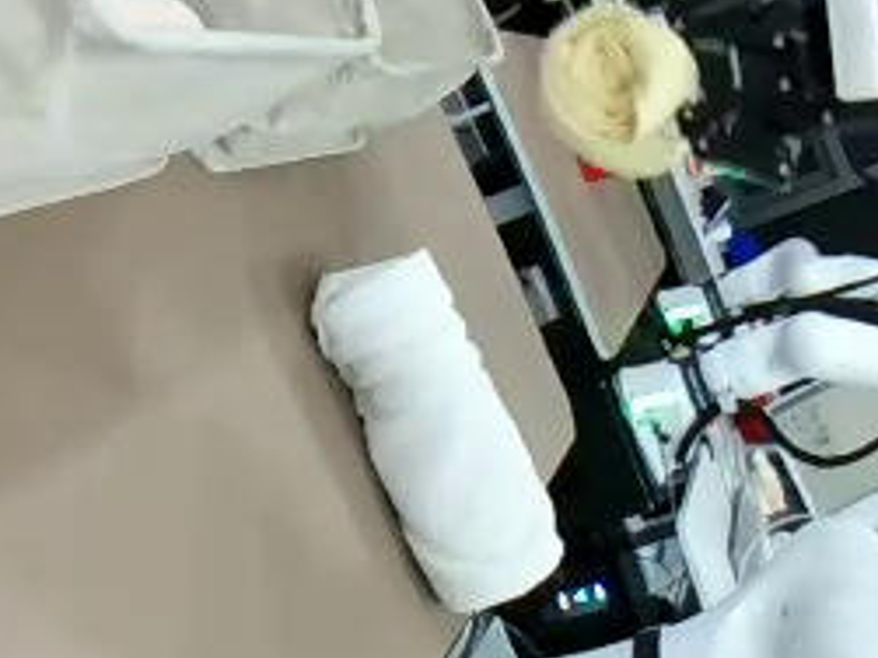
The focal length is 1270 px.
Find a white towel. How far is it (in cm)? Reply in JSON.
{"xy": [449, 449], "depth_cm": 71.2}
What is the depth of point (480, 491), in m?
0.715
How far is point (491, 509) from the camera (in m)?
0.717
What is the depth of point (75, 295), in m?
0.526
